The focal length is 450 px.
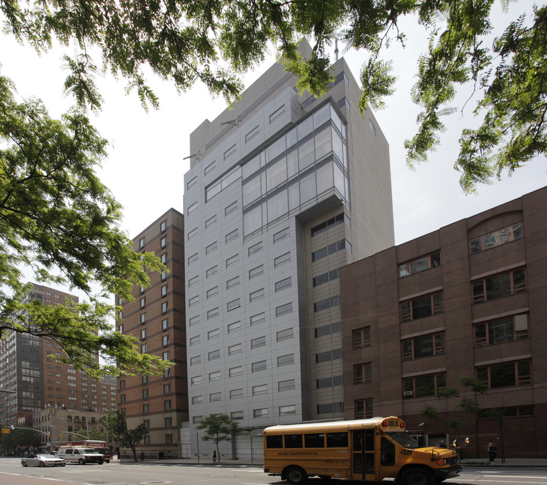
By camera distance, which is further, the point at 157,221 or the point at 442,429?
the point at 157,221

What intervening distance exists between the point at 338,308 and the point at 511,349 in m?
18.3

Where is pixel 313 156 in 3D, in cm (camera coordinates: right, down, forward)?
(460, -978, 5147)

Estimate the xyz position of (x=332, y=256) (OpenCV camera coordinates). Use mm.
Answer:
(6433, 1590, 49625)

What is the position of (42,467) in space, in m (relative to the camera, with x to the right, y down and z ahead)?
(-22.55, 21.93, 44.00)

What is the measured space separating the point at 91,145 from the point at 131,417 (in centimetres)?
7542

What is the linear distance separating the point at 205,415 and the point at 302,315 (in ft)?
67.7

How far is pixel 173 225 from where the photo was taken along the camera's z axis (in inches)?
2936

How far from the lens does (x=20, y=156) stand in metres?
8.95

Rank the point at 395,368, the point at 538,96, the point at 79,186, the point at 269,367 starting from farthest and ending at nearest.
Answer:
1. the point at 269,367
2. the point at 395,368
3. the point at 79,186
4. the point at 538,96

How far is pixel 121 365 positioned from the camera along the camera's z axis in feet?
38.0

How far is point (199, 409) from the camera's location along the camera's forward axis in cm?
6066

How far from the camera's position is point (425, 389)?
37000 mm

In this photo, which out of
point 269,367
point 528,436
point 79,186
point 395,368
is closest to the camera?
point 79,186

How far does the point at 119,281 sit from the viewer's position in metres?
10.6

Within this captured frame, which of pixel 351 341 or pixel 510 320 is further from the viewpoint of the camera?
pixel 351 341

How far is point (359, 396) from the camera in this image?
136ft

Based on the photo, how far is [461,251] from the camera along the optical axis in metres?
36.7

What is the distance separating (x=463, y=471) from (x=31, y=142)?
78.6 feet

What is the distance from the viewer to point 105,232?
969 cm

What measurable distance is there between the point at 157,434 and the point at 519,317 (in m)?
55.3

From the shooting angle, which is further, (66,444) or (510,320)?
(66,444)

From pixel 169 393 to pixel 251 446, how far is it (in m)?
19.9
